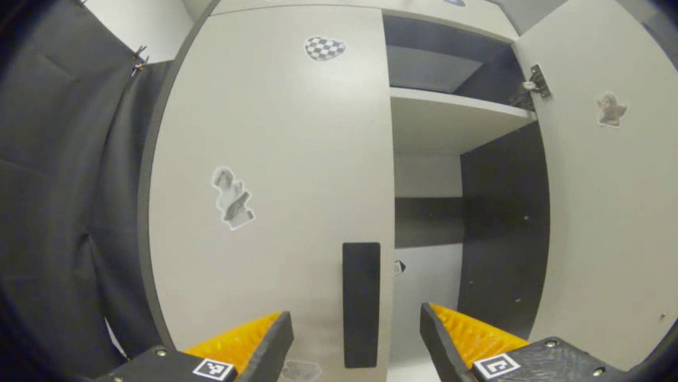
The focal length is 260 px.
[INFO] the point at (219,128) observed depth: 23.4 centimeters
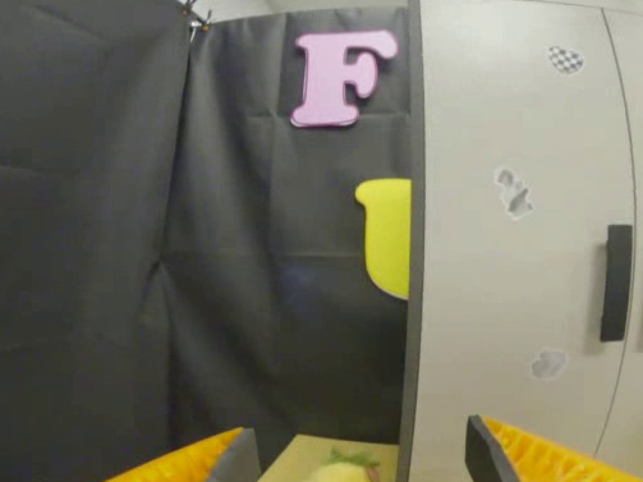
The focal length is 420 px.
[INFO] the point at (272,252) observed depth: 108.3 centimeters
